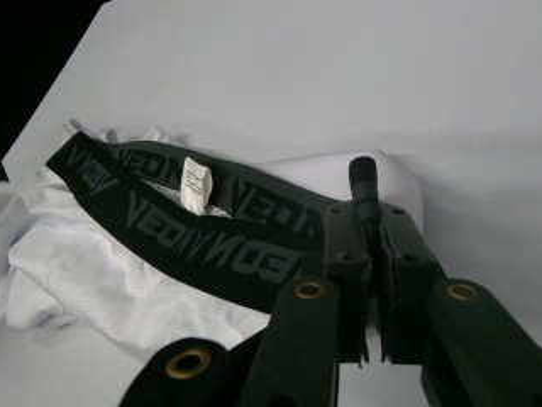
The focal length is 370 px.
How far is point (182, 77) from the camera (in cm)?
31.7
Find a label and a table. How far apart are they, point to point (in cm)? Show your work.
Label: pixel (193, 183), depth: about 19.6 cm
Table: pixel (475, 102), depth: about 15.8 cm
Offset across the image: about 13.9 cm
Depth offset = 19.6 - 15.8 = 3.8 cm
Distance = sqrt(offset across the image^2 + depth offset^2) = sqrt(13.9^2 + 3.8^2) = 14.4 cm
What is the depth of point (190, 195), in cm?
19.8
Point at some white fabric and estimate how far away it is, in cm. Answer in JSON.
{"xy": [78, 262], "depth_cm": 21.8}
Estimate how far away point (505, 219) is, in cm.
13.2
